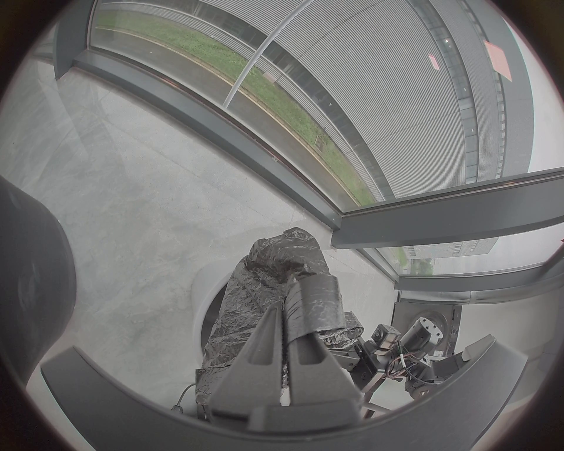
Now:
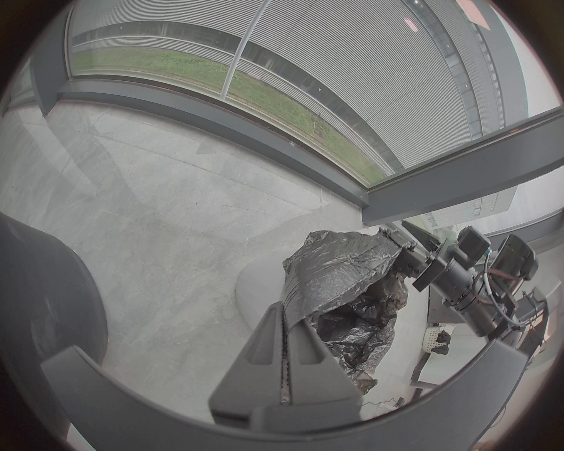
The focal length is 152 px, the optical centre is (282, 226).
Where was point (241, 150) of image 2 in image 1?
[225, 157]
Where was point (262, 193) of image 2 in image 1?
[235, 201]
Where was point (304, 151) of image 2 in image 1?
[286, 168]
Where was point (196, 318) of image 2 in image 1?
[153, 302]
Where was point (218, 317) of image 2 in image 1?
[172, 306]
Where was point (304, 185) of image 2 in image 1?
[278, 199]
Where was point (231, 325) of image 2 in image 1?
[183, 315]
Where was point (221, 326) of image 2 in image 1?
[174, 314]
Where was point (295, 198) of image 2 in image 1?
[267, 211]
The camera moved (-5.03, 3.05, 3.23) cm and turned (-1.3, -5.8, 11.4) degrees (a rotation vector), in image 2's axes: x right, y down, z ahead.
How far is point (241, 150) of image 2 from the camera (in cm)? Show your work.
Same point in image 1: (225, 157)
Lens distortion: too large to triangulate
Estimated depth ≈ 39.3 cm
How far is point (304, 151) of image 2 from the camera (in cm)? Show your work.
Same point in image 1: (286, 168)
Lens distortion: too large to triangulate
Estimated depth ≈ 46.2 cm
